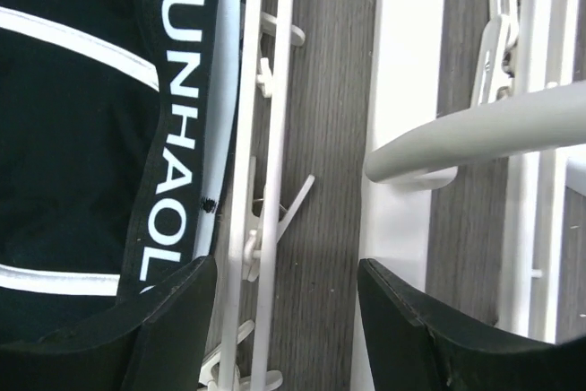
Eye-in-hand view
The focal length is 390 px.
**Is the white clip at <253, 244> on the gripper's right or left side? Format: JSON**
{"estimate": "left"}

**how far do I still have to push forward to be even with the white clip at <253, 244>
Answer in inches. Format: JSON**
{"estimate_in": 0.3}

